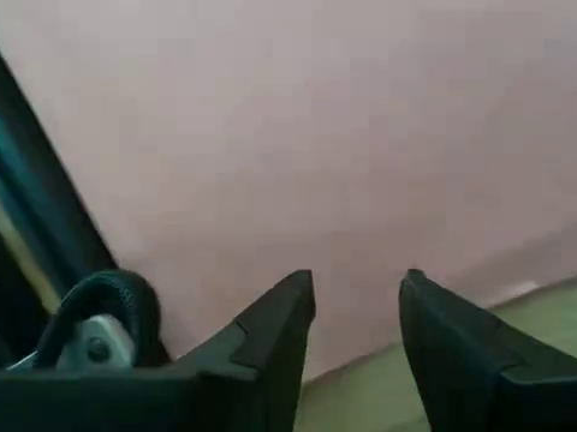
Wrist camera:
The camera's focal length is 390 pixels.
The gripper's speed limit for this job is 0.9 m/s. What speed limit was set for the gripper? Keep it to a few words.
0.9 m/s

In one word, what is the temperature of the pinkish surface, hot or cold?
Unknown

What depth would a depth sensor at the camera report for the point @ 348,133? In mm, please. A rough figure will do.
117

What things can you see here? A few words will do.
Dark gripper fingers, a pinkish flat surface, a black cable loop, a greenish strip

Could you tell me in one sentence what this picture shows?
A blurry close view past two dark gripper fingers shows a broad pinkish surface, with a greenish area at the lower right and a black looped cable at the lower left.

